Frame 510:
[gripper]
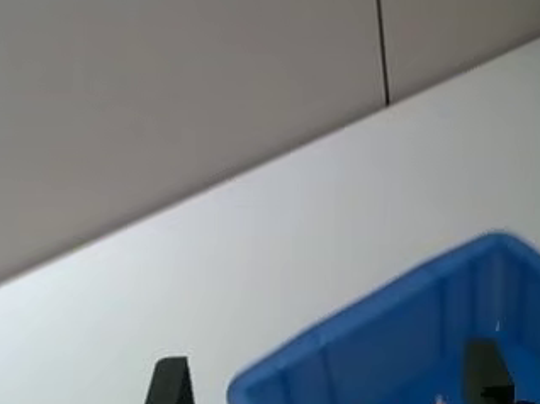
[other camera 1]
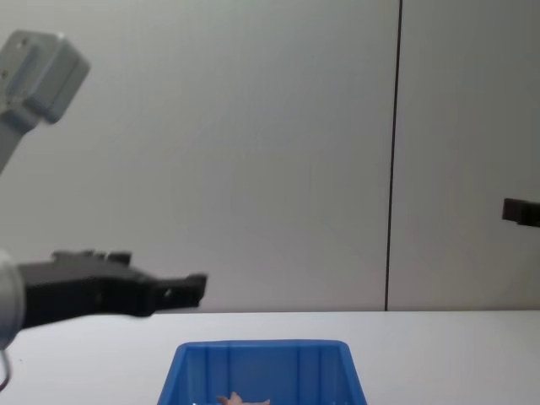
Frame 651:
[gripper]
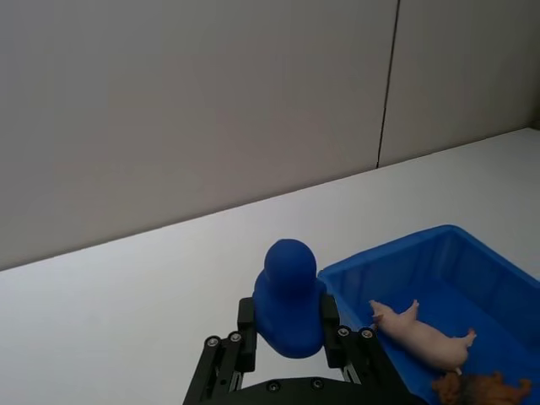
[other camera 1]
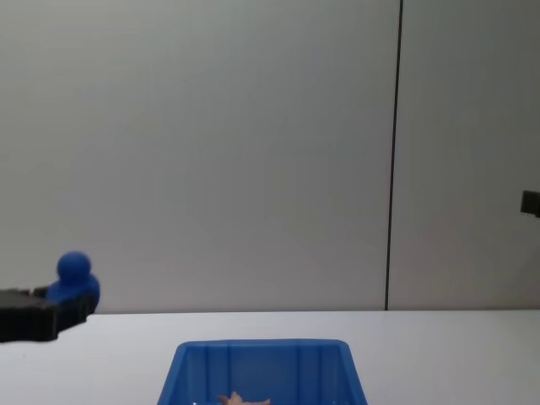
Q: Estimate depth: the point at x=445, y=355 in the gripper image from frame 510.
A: Around 15.1 in.
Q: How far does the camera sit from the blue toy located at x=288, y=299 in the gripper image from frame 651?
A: Maybe 6.3 in.
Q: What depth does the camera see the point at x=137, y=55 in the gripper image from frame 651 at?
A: I'd say 15.1 in.
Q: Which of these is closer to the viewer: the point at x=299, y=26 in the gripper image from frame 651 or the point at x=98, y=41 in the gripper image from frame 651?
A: That would be the point at x=98, y=41 in the gripper image from frame 651.
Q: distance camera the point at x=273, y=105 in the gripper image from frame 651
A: It's roughly 19.3 in from the lens.
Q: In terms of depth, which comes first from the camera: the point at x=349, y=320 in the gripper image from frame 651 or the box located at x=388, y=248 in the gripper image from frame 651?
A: the point at x=349, y=320 in the gripper image from frame 651
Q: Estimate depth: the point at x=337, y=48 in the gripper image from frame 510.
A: Approximately 22.6 in.
